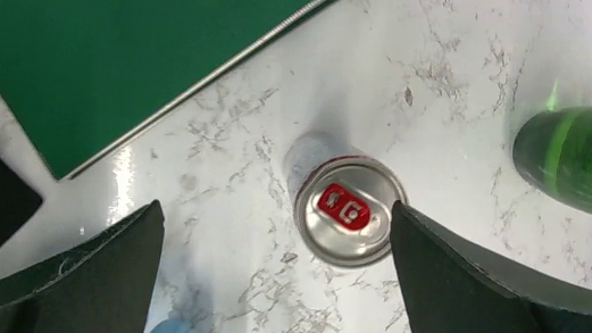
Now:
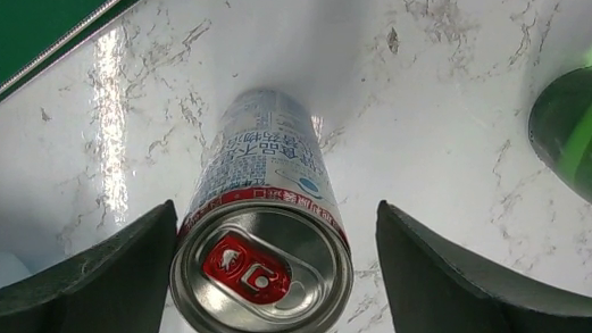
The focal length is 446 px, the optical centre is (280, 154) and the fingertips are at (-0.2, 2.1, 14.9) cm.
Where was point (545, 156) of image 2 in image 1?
[529, 177]
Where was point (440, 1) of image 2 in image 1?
[439, 68]
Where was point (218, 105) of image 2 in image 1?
[283, 145]
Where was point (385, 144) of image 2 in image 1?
[408, 173]
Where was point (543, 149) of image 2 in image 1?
[527, 172]
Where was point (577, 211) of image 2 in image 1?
[561, 225]
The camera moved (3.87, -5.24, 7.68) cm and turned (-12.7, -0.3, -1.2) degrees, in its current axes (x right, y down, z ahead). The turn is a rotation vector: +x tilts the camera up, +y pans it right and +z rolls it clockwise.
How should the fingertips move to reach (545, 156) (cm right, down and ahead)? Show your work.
Same point in image 1: (529, 177)
Lens distortion: small
With the camera's turn undone = (529, 177) rotated by (12.7, 0.3, 1.2) degrees = (536, 83)
Shift in y = 83 − 156 = -73 px
Pixels from centre = 83 − 154 = -71 px
Depth = (focal length × move down − pixels from centre × move ahead) / shift = (446 × (-5.24) − (-71) × 7.68) / (-73) = (-2337.04 − (-545.28)) / (-73) = -1791.76 / (-73) = 24.5 cm
Right of the camera ≈ 14.8 cm
Down from the camera ≈ 0.1 cm
Offset = (right, down, depth) − fingertips = (14.8, 0.1, 24.5) − (-0.2, 2.1, 14.9) = (15.0, -2.0, 9.6) cm
Between the fingers? no
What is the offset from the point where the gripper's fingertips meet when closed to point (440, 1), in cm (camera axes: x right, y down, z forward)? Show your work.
Same point in image 1: (439, 68)
Lens distortion: small
With the camera's turn undone = (439, 68) rotated by (12.7, 0.3, 1.2) degrees = (456, -38)
Shift in y = -38 − 1 = -39 px
Pixels from centre = -38 − 154 = -192 px
Depth = (focal length × move down − pixels from centre × move ahead) / shift = (446 × (-5.24) − (-192) × 7.68) / (-39) = (-2337.04 − (-1474.56)) / (-39) = -862.48 / (-39) = 22.1 cm
Right of the camera = (x − centre x) × depth / focal length = (440 − 280) × 22.1 / 446 = 7.9 cm
Down from the camera = (y − centre y) × depth / focal length = (1 − 154) × 22.1 / 446 = -7.6 cm
Offset = (right, down, depth) − fingertips = (7.9, -7.6, 22.1) − (-0.2, 2.1, 14.9) = (8.1, -9.7, 7.2) cm
Between the fingers? no
